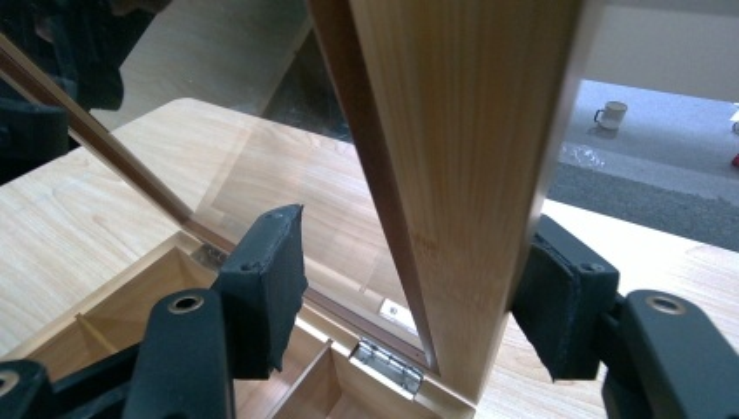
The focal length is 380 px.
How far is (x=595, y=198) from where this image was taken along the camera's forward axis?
4.450 ft

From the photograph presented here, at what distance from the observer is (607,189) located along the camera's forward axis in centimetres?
138.5

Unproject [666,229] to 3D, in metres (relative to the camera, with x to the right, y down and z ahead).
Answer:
(0.977, 0.067, 1.231)

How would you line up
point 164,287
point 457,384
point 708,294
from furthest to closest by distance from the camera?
point 708,294
point 164,287
point 457,384

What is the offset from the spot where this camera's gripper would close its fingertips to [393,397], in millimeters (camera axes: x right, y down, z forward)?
(4, 89, 80)

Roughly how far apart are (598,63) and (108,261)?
146.7 centimetres

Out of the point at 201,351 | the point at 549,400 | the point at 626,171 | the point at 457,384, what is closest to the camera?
the point at 201,351

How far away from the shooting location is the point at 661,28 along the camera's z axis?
3.732 feet

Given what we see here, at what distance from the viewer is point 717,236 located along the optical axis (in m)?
1.20

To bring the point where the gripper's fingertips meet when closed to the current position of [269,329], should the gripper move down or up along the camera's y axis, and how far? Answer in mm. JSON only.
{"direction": "down", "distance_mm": 17}

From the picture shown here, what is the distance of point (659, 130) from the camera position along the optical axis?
5.469 feet

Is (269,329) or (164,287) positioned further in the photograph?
(164,287)

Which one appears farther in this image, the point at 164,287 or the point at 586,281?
the point at 164,287

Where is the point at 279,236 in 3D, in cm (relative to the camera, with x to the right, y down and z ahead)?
(-2.0, 0.6, 8.4)

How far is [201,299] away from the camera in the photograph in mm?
67

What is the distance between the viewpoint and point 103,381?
0.205 ft

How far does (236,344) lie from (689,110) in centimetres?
234.6

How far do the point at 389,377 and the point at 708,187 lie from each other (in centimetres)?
171.4

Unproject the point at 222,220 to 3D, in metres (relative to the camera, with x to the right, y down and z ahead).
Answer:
(-0.104, 0.008, 0.269)

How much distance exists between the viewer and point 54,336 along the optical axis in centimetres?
21.7

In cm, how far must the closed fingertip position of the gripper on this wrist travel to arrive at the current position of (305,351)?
14.6

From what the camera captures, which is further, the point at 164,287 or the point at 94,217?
the point at 94,217

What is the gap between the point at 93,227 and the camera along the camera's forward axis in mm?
395

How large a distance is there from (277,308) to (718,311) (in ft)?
1.17

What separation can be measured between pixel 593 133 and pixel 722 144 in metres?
0.49

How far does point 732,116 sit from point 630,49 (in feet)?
3.23

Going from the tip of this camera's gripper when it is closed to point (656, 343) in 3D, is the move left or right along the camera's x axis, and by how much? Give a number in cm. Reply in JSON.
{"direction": "right", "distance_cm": 3.4}
